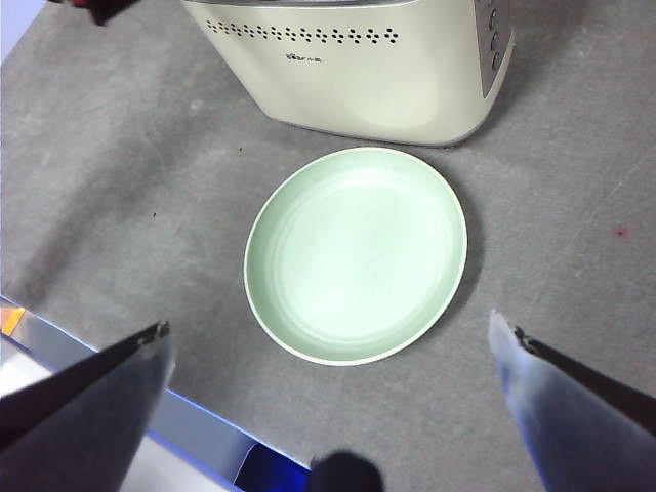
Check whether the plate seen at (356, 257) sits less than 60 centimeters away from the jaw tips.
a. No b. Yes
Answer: b
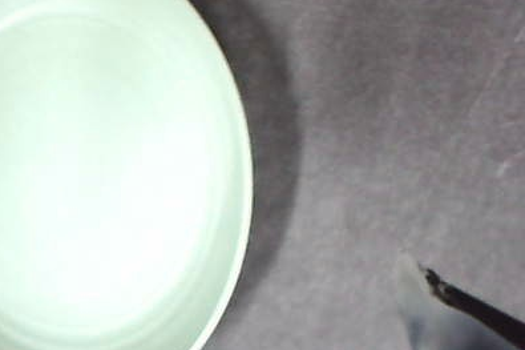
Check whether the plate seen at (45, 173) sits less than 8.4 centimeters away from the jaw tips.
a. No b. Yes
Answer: a
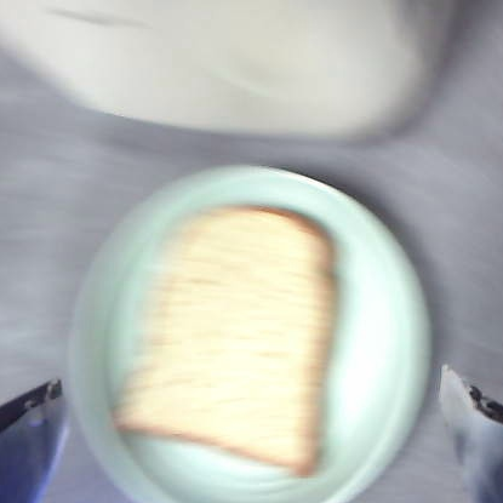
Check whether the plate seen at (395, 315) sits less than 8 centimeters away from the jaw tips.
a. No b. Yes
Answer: a
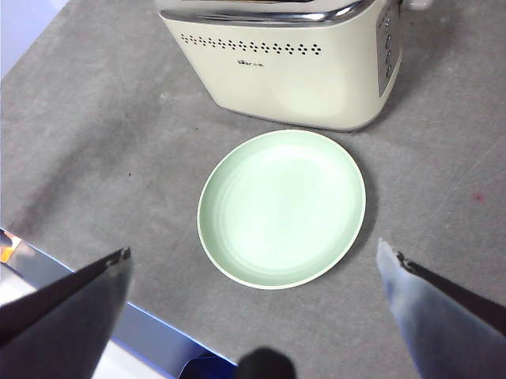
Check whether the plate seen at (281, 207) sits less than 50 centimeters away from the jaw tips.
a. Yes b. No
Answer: a
